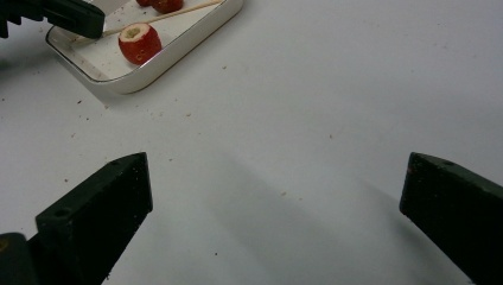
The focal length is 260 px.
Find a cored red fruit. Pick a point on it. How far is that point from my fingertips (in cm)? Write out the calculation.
Where the fingertips would meet: at (271, 157), depth ≈ 11.2 cm
Cored red fruit: at (140, 45), depth ≈ 18.7 cm
Forward = object depth − fingertip depth = 18.7 − 11.2 = 7.5 cm
Right of the fingertips ≈ -8.9 cm
Down from the fingertips ≈ -7.7 cm
Total distance = √(forward² + right² + down²) = √(7.5² + (-8.9)² + (-7.7)²) = 14.0 cm
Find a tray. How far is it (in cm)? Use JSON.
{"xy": [95, 62], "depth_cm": 21.9}
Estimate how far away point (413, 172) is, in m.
0.080
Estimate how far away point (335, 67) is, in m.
0.158
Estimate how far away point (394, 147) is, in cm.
12.0
